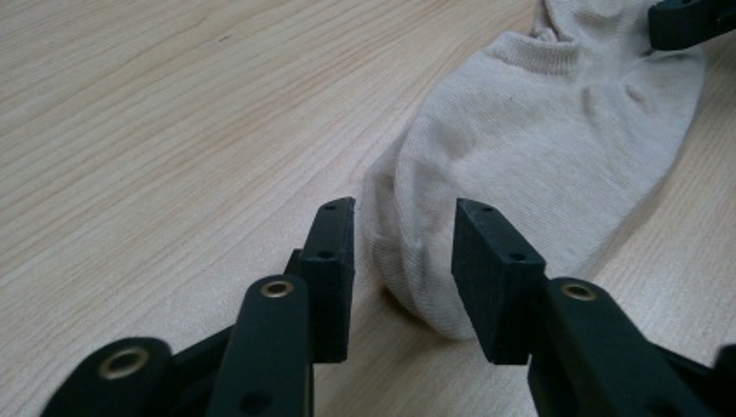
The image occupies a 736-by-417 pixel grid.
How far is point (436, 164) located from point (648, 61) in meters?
0.137

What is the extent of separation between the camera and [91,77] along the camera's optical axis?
0.174 metres

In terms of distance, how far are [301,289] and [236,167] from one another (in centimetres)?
9.6

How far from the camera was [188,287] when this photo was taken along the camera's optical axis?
12.6 centimetres

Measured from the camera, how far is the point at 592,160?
0.142m

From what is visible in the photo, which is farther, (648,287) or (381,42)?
(381,42)

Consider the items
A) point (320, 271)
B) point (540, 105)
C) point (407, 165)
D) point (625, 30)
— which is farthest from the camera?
point (625, 30)

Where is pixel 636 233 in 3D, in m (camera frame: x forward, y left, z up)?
(0.141, -0.101, -0.009)

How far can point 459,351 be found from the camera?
11.8 centimetres

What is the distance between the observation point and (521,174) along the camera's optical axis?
0.134 m

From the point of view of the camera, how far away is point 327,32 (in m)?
0.195

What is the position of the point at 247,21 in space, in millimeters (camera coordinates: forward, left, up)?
(197, 64, 99)

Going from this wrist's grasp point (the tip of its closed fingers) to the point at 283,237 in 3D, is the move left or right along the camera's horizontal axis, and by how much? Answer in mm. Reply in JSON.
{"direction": "left", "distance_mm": 40}

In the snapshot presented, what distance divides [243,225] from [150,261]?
0.034 metres

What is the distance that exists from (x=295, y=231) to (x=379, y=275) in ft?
0.113

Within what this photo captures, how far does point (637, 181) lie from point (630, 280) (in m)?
0.037

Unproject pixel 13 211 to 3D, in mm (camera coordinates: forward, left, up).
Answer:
(139, 132, -1)

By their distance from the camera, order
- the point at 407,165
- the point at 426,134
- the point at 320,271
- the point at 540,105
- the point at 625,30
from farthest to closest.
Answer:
the point at 625,30
the point at 540,105
the point at 426,134
the point at 407,165
the point at 320,271

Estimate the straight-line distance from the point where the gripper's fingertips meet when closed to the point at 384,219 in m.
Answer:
0.006

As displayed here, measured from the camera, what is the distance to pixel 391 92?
0.570 feet

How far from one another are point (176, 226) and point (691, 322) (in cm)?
18.1

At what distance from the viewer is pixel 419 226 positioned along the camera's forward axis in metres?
0.103

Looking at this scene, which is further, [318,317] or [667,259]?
[667,259]

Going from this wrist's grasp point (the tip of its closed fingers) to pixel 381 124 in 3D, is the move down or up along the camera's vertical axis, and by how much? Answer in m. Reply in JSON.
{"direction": "up", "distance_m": 0.044}

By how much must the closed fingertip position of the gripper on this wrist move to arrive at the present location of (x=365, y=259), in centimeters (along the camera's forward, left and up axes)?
(1.9, 1.1, -1.0)

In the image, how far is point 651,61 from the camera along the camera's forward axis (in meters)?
0.176
